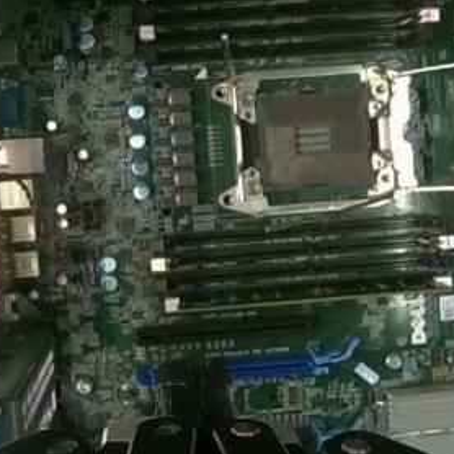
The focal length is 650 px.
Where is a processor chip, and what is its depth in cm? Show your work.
Pixel: (316, 137)
Opposite edges: (260, 141), (369, 135)
Apparent size = √((369 - 260)² + (141 - 135)²) = 109 px
Real size ≈ 5.8 cm
Depth = focal length · real size / apparent size = 650 · 5.8 / 109 = 34.6 cm
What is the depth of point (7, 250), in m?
0.321
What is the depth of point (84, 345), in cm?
33.9
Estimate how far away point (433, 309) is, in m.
0.343
